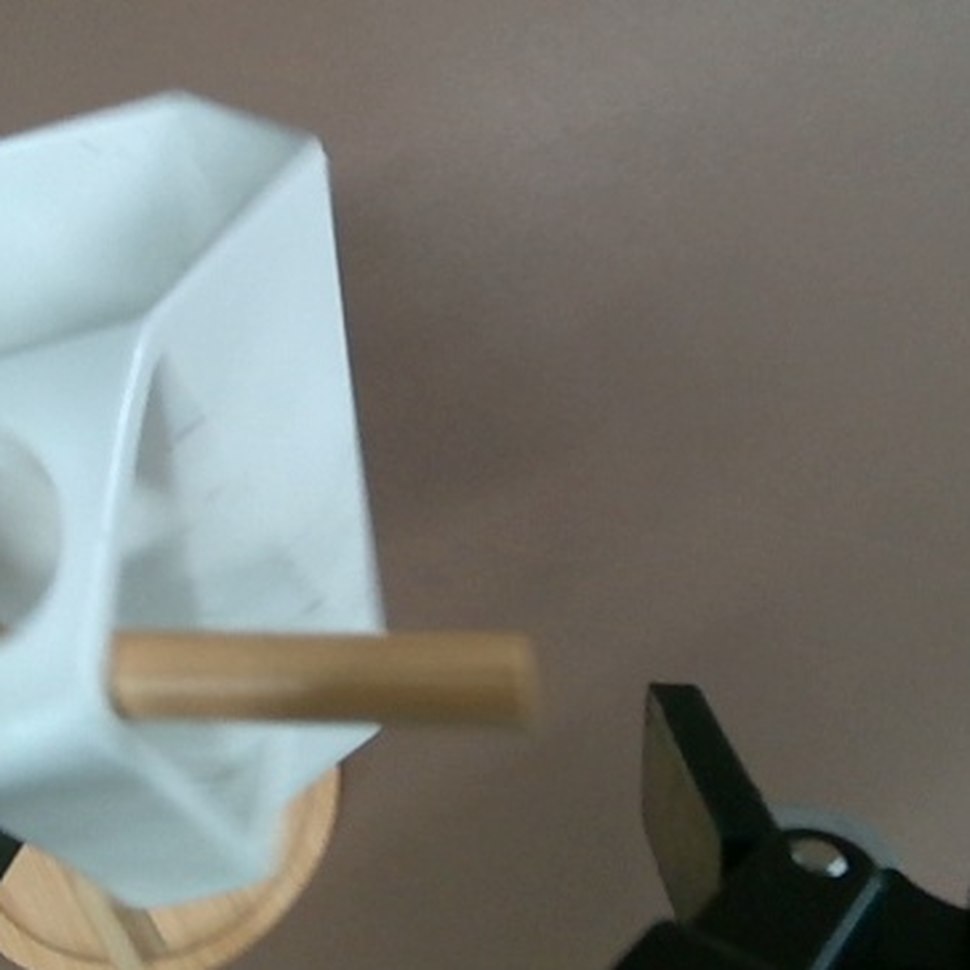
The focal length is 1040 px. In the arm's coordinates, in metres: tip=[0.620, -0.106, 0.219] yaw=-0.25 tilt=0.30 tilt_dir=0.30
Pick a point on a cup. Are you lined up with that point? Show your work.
Cup: at (251, 504)
Going straight down, the gripper lands at: (340, 745)
Gap right in the picture ~ -0.017 m
Gap up in the picture ~ 0.041 m
Picture right, in the arm's axes = (cos(yaw), sin(yaw)) = (cos(-0.25), sin(-0.25)) = (0.969, -0.247)
Picture up, in the arm's axes = (-sin(yaw), cos(yaw)) = (0.247, 0.969)
Move = gap right * picture right + gap up * picture up = -0.017 * (0.969, -0.247) + 0.041 * (0.247, 0.969) = (-0.006, 0.044) m
Goal = tip + move = (0.620, -0.106) + (-0.006, 0.044) = (0.614, -0.062) m
Length of the move = sqrt((-0.006)**2 + 0.044**2) = 0.044 m
Lined up (within 0.02 m)? 0.044 >= 0.02, so no
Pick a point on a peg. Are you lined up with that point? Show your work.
Peg: at (345, 678)
Going straight down, the gripper lands at: (340, 745)
Gap right in the picture ~ -0.012 m
Gap up in the picture ~ 0.026 m
Picture right, in the arm's axes = (cos(yaw), sin(yaw)) = (cos(-0.25), sin(-0.25)) = (0.969, -0.247)
Picture up, in the arm's axes = (-sin(yaw), cos(yaw)) = (0.247, 0.969)
Move = gap right * picture right + gap up * picture up = -0.012 * (0.969, -0.247) + 0.026 * (0.247, 0.969) = (-0.005, 0.028) m
Goal = tip + move = (0.620, -0.106) + (-0.005, 0.028) = (0.615, -0.078) m
Length of the move = sqrt((-0.005)**2 + 0.028**2) = 0.028 m
Lined up (within 0.02 m)? 0.028 >= 0.02, so no
